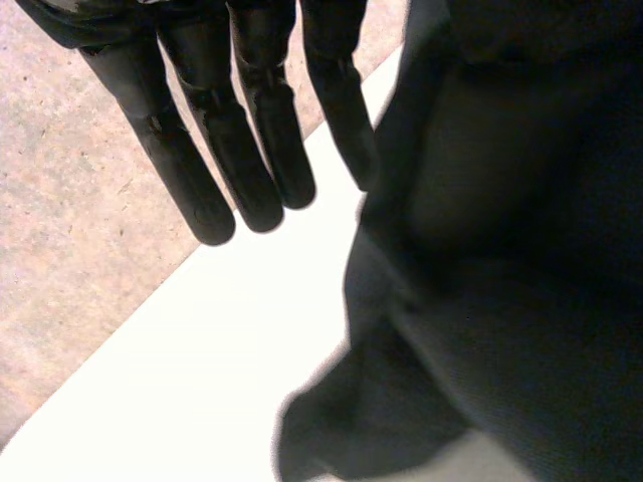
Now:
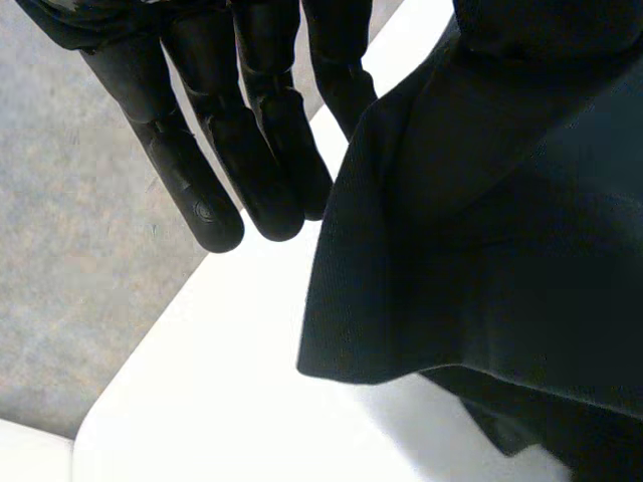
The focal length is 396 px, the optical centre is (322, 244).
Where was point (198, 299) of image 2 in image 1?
[156, 316]
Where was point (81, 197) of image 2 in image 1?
[44, 191]
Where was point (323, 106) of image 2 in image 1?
[320, 125]
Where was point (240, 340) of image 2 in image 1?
[185, 368]
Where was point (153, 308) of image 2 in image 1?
[110, 320]
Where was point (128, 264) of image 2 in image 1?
[87, 269]
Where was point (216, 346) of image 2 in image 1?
[160, 372]
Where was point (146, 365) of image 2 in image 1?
[89, 383]
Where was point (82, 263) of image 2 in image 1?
[36, 263]
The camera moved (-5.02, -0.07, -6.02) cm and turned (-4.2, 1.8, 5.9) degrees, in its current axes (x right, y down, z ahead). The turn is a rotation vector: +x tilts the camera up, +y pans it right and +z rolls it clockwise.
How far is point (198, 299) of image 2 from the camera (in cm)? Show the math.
Same point in image 1: (156, 316)
Lens distortion: small
Without the rotation = (156, 316) rotated by (4.2, -1.8, -5.9) degrees = (150, 304)
Parallax in x = 150 − 198 = -48 px
Pixels from centre = 150 − 322 = -172 px
Depth = (focal length × move right − pixels from centre × move ahead) / parallax = (396 × (-5.02) − (-172) × (-6.02)) / (-48) = (-1987.92 − 1035.44) / (-48) = -3023.36 / (-48) = 63.0 cm
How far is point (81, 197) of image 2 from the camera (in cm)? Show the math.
Same point in image 1: (44, 191)
Lens distortion: small
Without the rotation = (44, 191) rotated by (4.2, -1.8, -5.9) degrees = (16, 190)
Parallax in x = 16 − 81 = -65 px
Pixels from centre = 16 − 322 = -306 px
Depth = (focal length × move right − pixels from centre × move ahead) / parallax = (396 × (-5.02) − (-306) × (-6.02)) / (-65) = (-1987.92 − 1842.12) / (-65) = -3830.04 / (-65) = 58.9 cm
